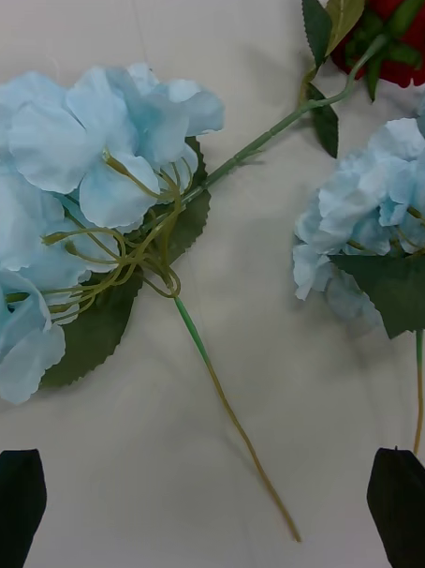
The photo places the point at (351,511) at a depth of 27.9 centimetres.
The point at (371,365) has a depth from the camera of 29.3 centimetres.
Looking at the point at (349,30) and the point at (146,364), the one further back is the point at (349,30).
